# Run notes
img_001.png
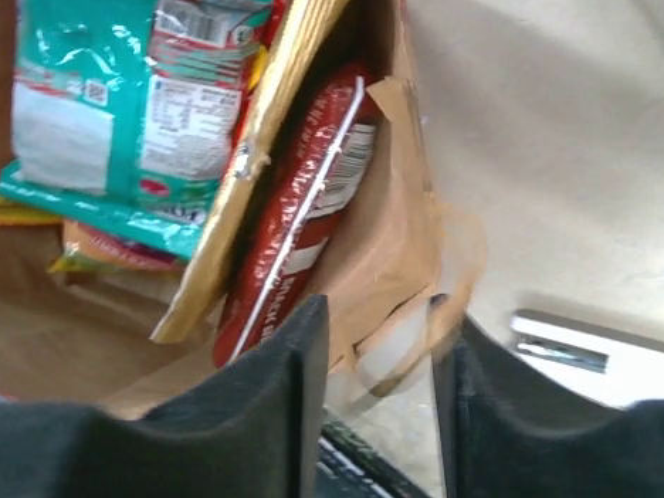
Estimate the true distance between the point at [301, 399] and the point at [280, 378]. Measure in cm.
1.4cm.
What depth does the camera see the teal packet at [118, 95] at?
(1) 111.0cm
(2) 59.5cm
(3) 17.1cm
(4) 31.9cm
4
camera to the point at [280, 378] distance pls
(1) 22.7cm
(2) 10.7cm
2
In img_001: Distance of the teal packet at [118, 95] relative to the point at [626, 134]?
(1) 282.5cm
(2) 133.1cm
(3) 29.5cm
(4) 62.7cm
3
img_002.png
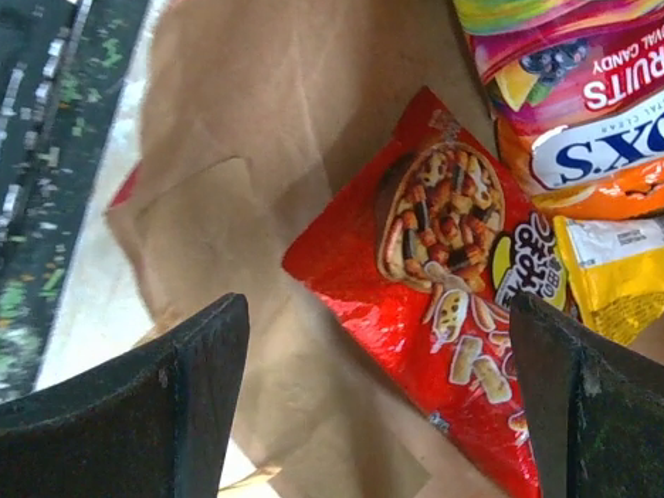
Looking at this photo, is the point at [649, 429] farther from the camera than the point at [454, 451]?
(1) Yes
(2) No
2
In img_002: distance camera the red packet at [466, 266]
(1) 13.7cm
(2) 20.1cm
2
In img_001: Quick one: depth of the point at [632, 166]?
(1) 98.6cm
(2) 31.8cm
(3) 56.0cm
2
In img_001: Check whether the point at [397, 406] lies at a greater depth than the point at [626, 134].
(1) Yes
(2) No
1
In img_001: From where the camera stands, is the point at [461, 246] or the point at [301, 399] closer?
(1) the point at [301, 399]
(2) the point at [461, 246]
1
